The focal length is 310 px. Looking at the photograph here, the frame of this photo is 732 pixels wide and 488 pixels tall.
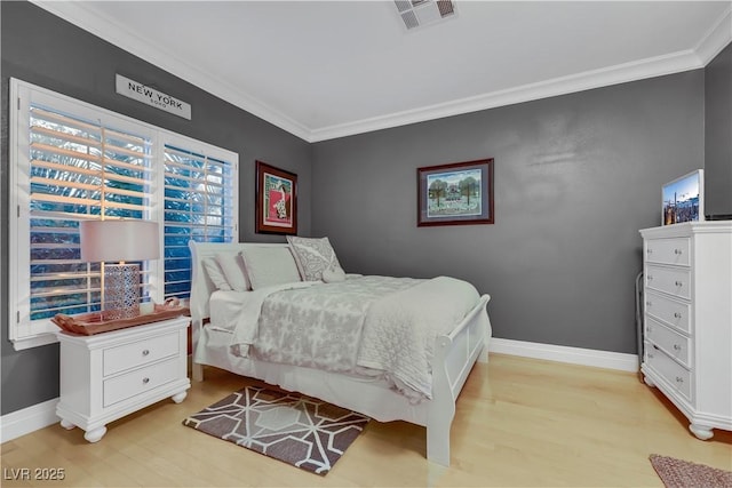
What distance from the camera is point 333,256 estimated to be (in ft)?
10.6

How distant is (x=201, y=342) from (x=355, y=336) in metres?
1.38

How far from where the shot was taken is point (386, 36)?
7.44 feet

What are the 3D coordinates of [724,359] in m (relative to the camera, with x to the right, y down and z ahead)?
(1.92, 0.62, 1.68)

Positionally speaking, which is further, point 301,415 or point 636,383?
point 636,383

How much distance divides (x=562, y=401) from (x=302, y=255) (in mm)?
2338

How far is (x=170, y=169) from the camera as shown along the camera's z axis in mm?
2559

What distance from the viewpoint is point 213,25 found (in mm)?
2150

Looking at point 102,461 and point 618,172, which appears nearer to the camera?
point 102,461

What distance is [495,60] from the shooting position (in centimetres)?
257

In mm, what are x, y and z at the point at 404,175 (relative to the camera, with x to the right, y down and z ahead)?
(448, -803, 3666)

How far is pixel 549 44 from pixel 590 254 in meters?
1.79

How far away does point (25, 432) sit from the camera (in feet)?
5.83

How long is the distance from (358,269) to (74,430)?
9.05 feet

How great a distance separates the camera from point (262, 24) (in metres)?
2.14

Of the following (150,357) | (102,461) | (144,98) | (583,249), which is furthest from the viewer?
(583,249)

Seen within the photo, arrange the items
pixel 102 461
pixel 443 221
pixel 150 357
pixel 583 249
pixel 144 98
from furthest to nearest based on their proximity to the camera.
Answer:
pixel 443 221
pixel 583 249
pixel 144 98
pixel 150 357
pixel 102 461

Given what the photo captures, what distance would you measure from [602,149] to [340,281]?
8.65 feet

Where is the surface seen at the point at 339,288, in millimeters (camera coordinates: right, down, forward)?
(-208, 345, 2422)

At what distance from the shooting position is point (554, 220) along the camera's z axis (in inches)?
117

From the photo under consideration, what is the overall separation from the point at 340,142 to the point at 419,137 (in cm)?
107

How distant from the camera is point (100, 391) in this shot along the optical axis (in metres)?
1.71

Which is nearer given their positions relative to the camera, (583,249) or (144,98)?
(144,98)
